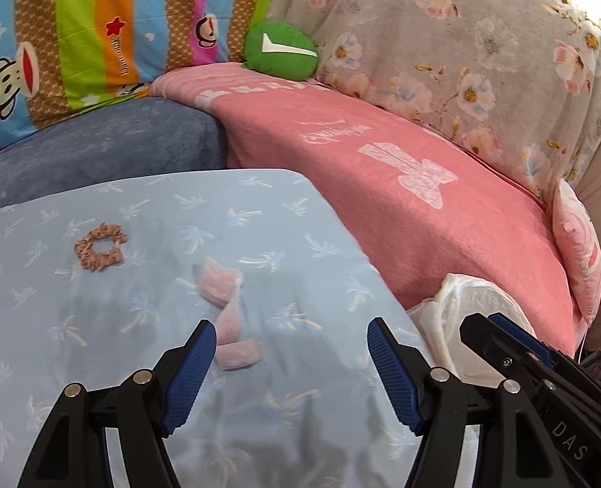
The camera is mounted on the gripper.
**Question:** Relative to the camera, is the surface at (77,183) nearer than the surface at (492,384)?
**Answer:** No

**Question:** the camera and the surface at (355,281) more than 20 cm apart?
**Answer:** Yes

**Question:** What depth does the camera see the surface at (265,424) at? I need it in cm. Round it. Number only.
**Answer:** 19

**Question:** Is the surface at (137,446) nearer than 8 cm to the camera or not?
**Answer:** Yes

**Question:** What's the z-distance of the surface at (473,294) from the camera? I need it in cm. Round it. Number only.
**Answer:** 39

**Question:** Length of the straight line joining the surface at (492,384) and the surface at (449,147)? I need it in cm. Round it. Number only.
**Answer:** 78

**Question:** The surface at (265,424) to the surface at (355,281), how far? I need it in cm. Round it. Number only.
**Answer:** 21

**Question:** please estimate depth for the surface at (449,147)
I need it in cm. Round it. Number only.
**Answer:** 80

